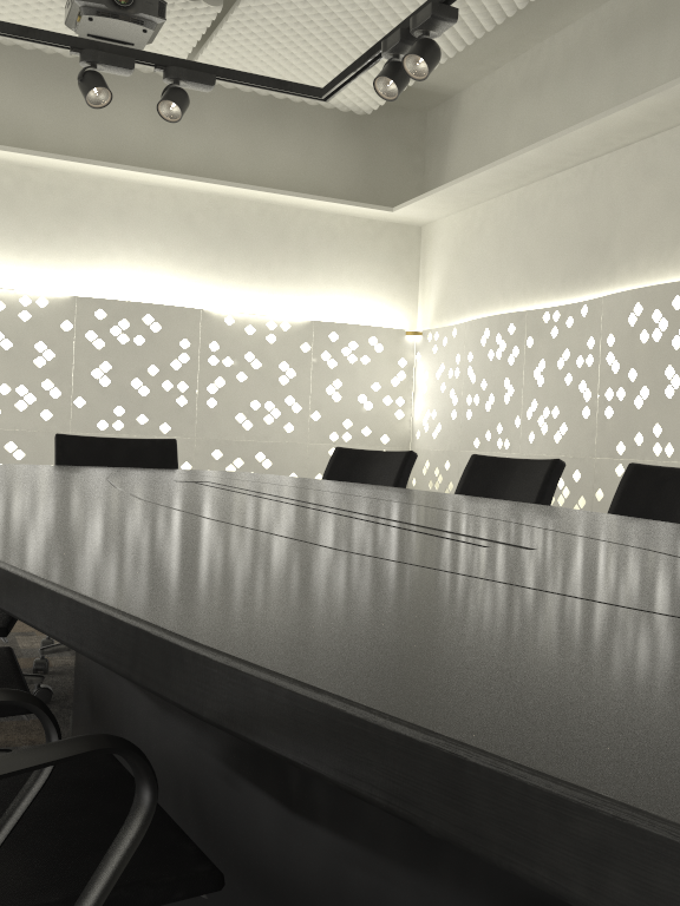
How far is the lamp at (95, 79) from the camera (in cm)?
359.2
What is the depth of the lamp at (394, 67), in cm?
334.0
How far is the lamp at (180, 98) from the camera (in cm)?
372.9
